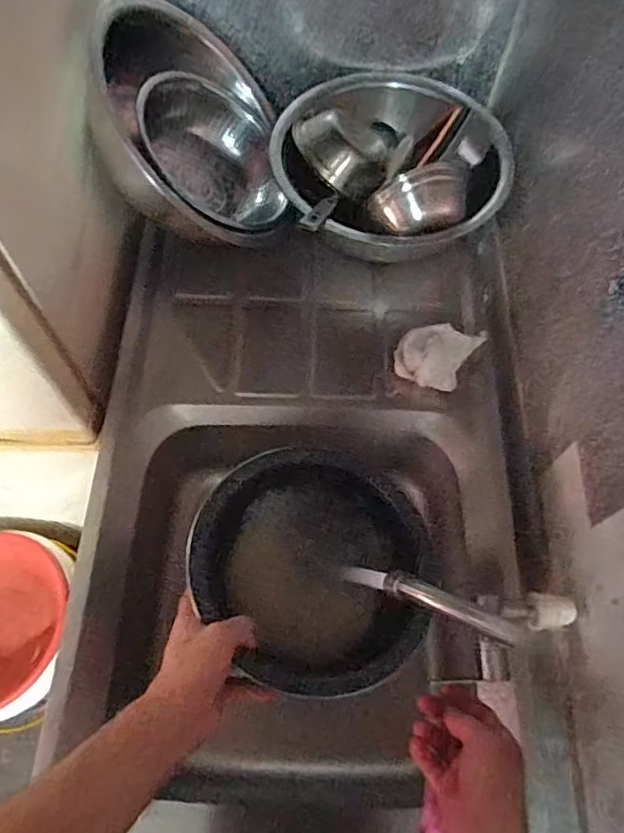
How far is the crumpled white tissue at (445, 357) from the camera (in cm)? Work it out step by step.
Endpoints: (397, 343), (484, 342)
True size ≈ 11.5 cm
Apparent size = √((484 − 397)² + (343 − 342)²) = 87 px
Focal length ≈ 590 px
Distance = focal length × true size / apparent size = 590 × 11.5 / 87 = 78.0 cm
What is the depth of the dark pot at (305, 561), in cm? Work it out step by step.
Endpoints: (185, 573), (435, 573)
True size ≈ 25.9 cm
Apparent size = 435 − 185 = 250 px
Distance = focal length × true size / apparent size = 590 × 25.9 / 250 = 61.1 cm
